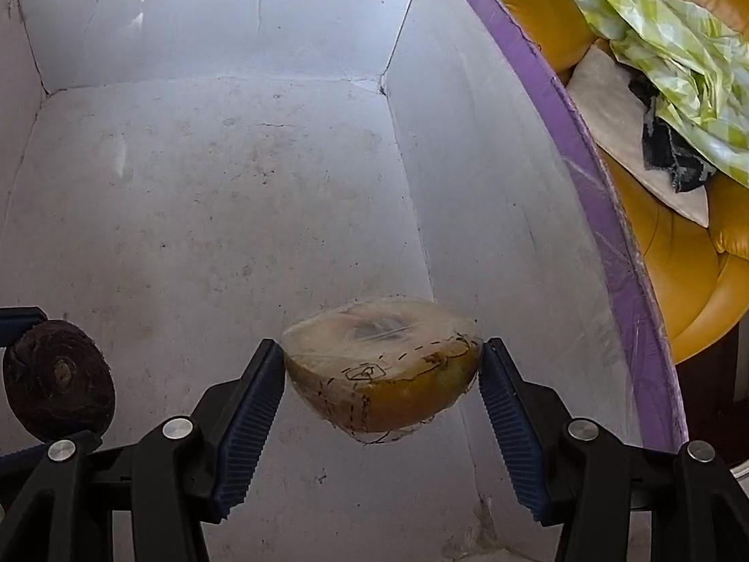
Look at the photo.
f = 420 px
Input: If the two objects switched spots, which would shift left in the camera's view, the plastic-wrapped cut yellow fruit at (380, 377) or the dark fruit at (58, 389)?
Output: The plastic-wrapped cut yellow fruit.
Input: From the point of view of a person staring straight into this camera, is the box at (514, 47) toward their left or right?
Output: Left.
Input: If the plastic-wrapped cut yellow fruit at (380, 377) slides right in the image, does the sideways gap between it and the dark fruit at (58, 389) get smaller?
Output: No.
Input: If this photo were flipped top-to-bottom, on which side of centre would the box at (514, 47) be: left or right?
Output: Right.
